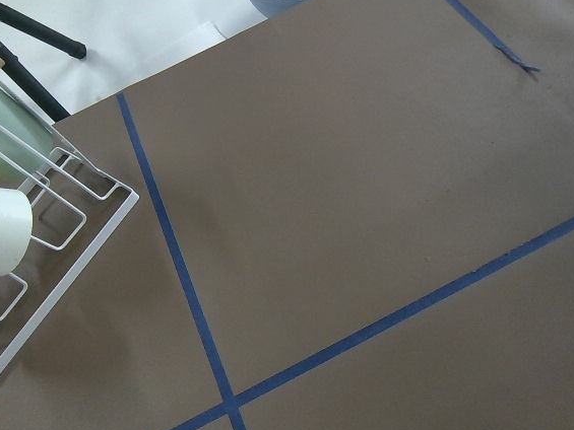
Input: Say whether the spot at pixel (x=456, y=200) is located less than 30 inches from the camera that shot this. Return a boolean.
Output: true
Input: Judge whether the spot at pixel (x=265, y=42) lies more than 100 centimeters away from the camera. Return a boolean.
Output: false
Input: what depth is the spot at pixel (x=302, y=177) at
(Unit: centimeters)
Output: The spot at pixel (x=302, y=177) lies at roughly 47.8 centimeters from the camera.
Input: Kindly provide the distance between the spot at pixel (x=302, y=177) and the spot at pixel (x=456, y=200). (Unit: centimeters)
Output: The spot at pixel (x=302, y=177) and the spot at pixel (x=456, y=200) are 15.0 centimeters apart.
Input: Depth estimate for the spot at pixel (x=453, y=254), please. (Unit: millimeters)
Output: From the lens, the spot at pixel (x=453, y=254) is about 411 millimeters away.
